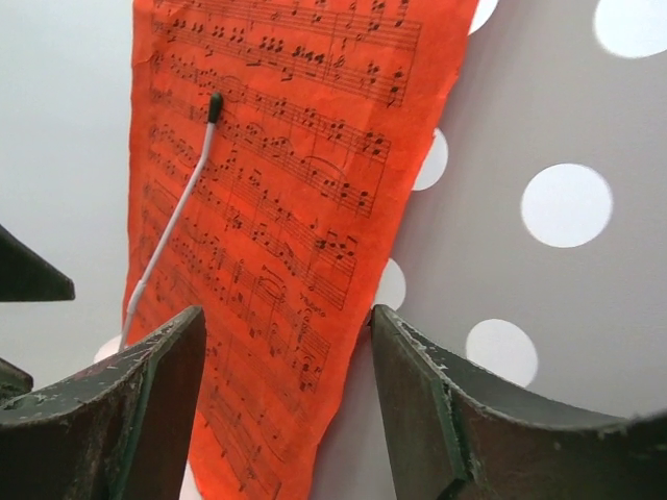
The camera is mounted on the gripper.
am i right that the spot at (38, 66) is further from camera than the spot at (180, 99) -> yep
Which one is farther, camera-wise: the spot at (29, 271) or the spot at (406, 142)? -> the spot at (29, 271)
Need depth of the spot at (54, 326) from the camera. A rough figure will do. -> 62 centimetres
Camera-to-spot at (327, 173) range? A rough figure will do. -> 16 centimetres
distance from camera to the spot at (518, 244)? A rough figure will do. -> 12 centimetres
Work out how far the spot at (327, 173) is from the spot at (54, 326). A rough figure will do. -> 63 centimetres
